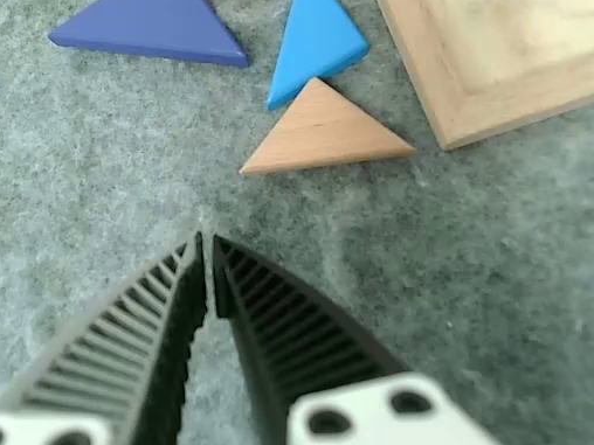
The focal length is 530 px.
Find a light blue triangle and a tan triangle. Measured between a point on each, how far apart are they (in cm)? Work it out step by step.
Light blue triangle: at (323, 42), depth ≈ 15.2 cm
Tan triangle: at (323, 130), depth ≈ 14.4 cm
Offset in the image plane ≈ 2.5 cm
Depth offset = 15.2 - 14.4 = 0.8 cm
Straight-line distance = sqrt(offset in the image plane^2 + depth offset^2) = sqrt(2.5^2 + 0.8^2) = 2.6 cm
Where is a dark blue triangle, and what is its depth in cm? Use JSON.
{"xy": [154, 14], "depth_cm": 16.1}
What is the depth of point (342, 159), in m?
0.14
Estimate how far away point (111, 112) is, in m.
0.17
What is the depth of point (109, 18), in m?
0.16
